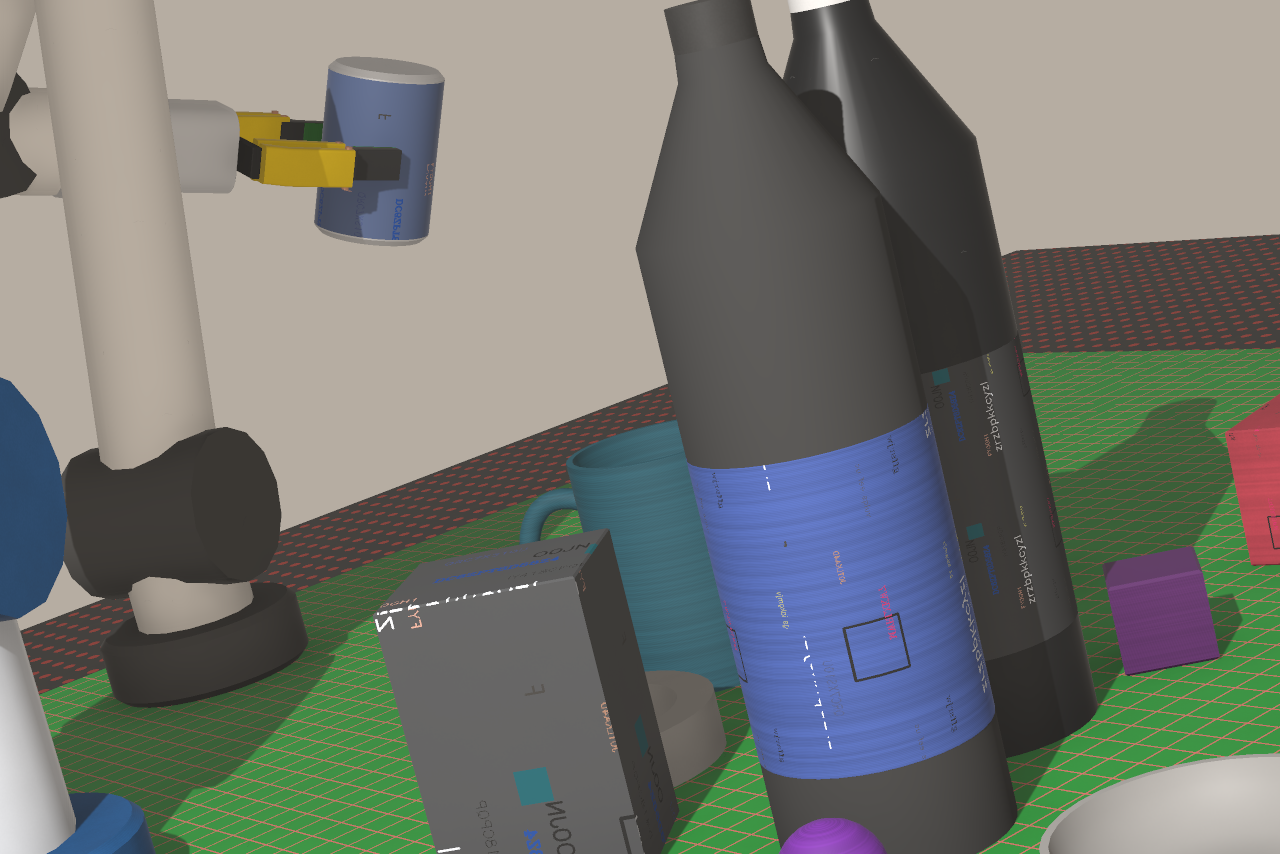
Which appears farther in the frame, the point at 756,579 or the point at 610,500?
the point at 610,500

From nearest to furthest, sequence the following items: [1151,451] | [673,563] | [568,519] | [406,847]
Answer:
[406,847]
[673,563]
[1151,451]
[568,519]

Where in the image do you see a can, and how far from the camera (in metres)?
(382, 119), 1.627 metres

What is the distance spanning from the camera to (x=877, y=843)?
2.850ft

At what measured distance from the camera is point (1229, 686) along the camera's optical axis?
1.024 meters

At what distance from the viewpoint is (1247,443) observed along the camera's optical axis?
1.154 meters

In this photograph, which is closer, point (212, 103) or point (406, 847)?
point (406, 847)

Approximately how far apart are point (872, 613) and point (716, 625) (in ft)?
0.933

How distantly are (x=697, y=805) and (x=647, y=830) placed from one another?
6.1 cm

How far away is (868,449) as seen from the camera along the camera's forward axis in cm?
88.7

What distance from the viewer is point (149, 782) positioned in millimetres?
1256

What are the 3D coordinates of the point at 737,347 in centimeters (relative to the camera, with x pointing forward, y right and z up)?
(87.9, 3.3, 2.7)

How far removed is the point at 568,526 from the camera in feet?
5.186

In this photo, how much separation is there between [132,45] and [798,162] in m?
0.623

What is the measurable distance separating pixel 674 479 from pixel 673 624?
2.64 inches

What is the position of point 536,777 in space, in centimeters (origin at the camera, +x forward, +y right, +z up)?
(96.8, -3.9, -13.1)

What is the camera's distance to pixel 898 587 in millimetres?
896

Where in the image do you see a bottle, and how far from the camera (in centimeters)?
(815, 459), 88.3 centimeters

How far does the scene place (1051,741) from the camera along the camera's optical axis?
1009 mm
